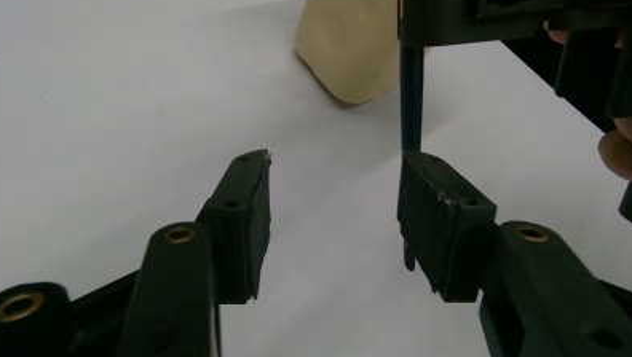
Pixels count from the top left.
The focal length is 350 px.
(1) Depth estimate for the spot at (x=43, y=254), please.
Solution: It's roughly 160 mm from the lens.
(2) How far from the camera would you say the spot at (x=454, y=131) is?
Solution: 314 mm, roughly.
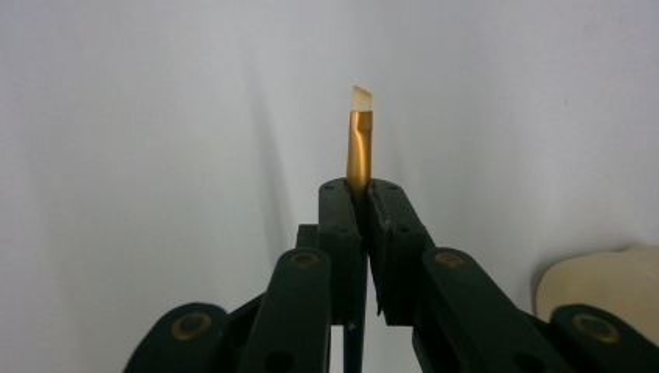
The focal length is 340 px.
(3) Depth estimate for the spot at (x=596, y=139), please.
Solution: It's roughly 183 mm from the lens.
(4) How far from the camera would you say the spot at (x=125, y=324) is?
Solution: 167 mm, roughly.
